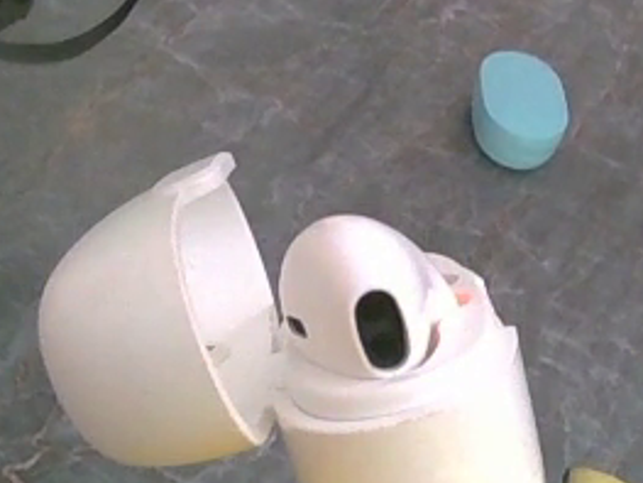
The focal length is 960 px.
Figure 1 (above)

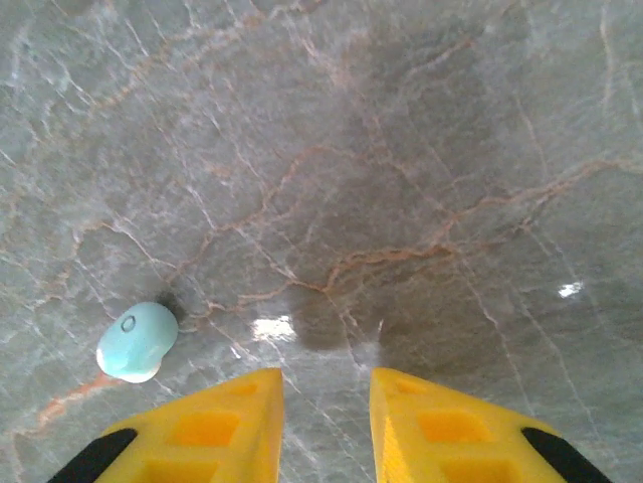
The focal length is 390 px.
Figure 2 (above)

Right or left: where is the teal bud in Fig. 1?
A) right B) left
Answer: A
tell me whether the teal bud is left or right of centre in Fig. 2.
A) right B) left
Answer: B
